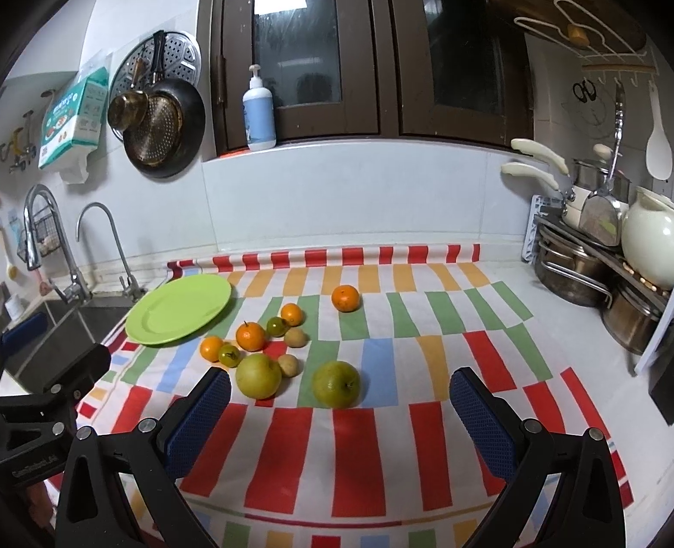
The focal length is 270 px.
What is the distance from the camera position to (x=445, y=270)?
506 mm

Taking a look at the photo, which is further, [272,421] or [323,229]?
[323,229]

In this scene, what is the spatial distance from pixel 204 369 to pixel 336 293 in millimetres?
221

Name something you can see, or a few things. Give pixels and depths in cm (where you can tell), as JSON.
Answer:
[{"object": "back wall", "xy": [229, 186], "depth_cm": 49.7}, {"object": "white kettle", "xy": [651, 239]}, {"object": "striped cloth", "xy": [363, 441], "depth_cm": 21.3}, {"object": "pump bottle", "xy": [259, 114], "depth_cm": 43.5}, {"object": "empty green plate", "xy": [179, 308], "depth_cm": 43.0}]

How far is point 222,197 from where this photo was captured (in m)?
0.51

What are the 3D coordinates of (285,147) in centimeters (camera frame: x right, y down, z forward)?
(-10.0, -24.8, 47.1)

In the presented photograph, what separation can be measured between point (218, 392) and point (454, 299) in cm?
40.5

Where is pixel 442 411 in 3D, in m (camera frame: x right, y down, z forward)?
(0.109, 0.140, 0.232)

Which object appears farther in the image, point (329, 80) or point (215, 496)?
point (329, 80)

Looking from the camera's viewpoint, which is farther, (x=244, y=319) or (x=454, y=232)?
(x=454, y=232)

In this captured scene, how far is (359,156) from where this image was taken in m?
0.47

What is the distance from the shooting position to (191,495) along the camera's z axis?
0.15m

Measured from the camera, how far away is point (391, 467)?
0.604ft

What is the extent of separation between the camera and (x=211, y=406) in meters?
0.08

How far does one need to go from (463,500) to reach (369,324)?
0.873ft

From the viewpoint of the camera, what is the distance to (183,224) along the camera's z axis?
1.750ft

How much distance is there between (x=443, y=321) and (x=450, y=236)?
24.4cm

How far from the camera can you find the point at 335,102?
478 millimetres
